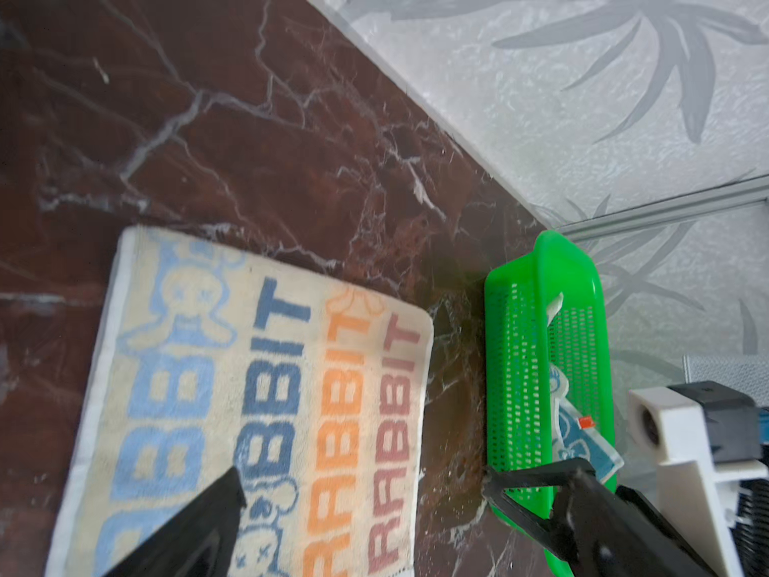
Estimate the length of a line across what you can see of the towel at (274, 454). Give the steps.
True span ≈ 26.8 cm
Edges: (83, 412), (417, 487)
Span in pixels = √((417 − 83)² + (487 − 412)²) = 342 px
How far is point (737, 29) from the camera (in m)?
0.35
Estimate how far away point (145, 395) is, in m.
0.19
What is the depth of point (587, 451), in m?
0.54
